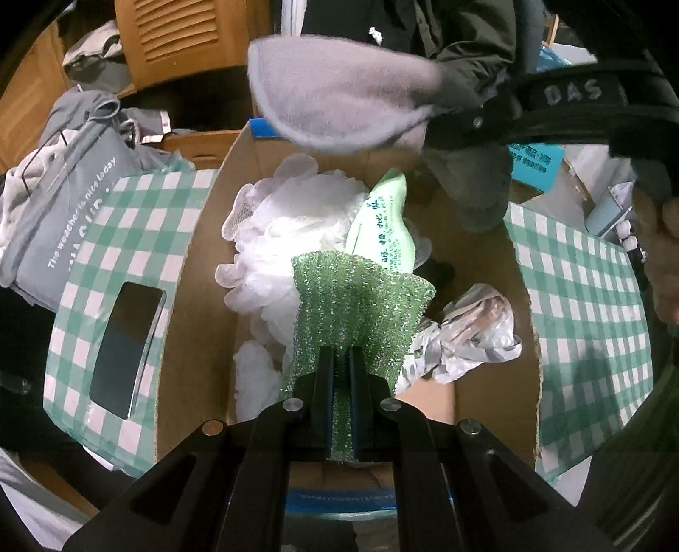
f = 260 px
Estimate the distance from the camera to the pale green packet near column 388, row 221. -> approximately 15.7cm
Depth of the open cardboard box near column 191, row 297 from the viewer? -> approximately 15.3cm
Check whether the distance from the camera to the glittery green sponge cloth near column 361, row 297 is below 20cm. Return a boolean. -> true
Farther one, the crumpled silvery bag near column 471, row 336 or the mitten near column 340, row 98? -> the crumpled silvery bag
does the surface at column 469, row 196 sit further than 6cm away from the lens
Return a boolean. -> true
Estimate depth: the surface at column 334, row 275. -> approximately 13.7cm
From the viewpoint of this shot, is the surface at column 132, row 301 under 50cm away? Return a boolean. -> true
